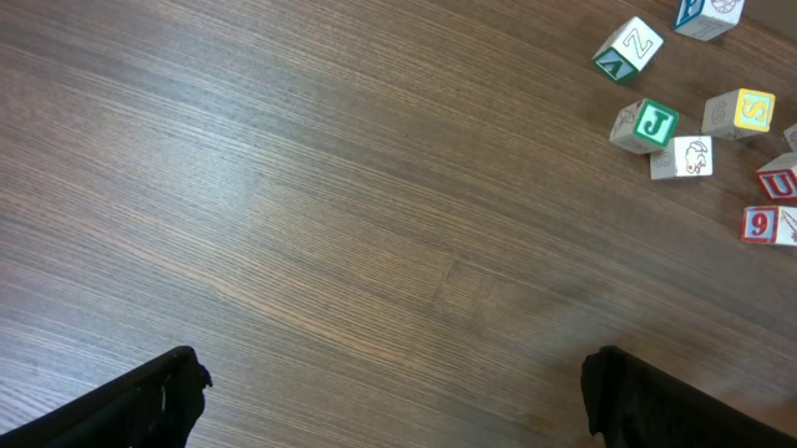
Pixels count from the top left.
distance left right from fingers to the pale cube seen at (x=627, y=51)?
From here, 17.3 centimeters to the right.
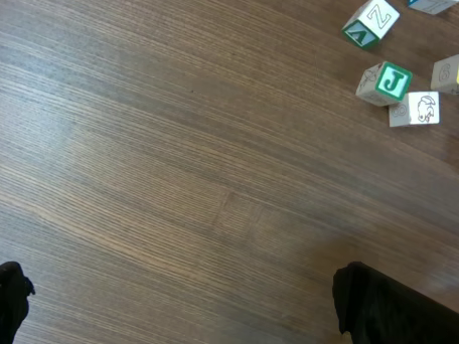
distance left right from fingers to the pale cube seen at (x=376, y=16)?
From here, 18.0 centimeters to the right.
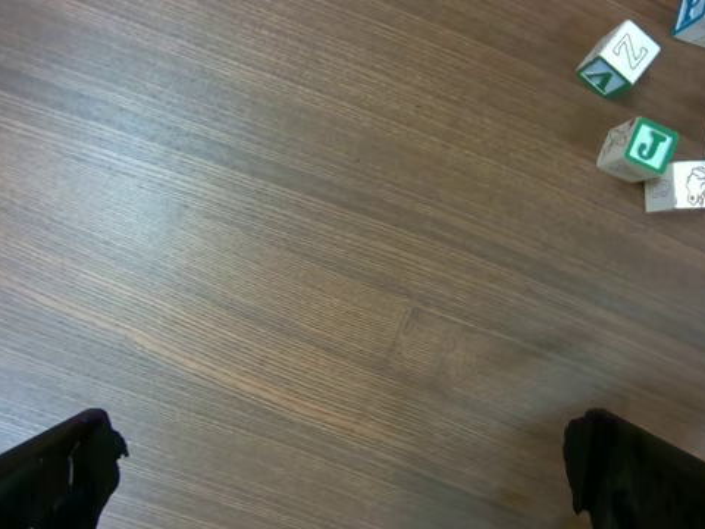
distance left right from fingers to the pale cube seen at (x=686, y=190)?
From here, 22.1 centimeters to the right.
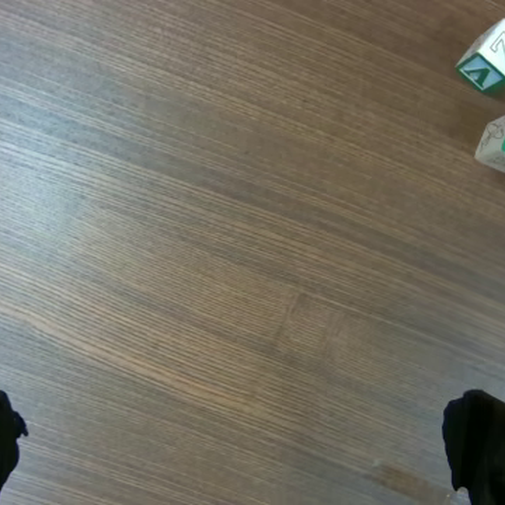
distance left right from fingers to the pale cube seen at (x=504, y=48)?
From here, 18.0 centimeters to the right.
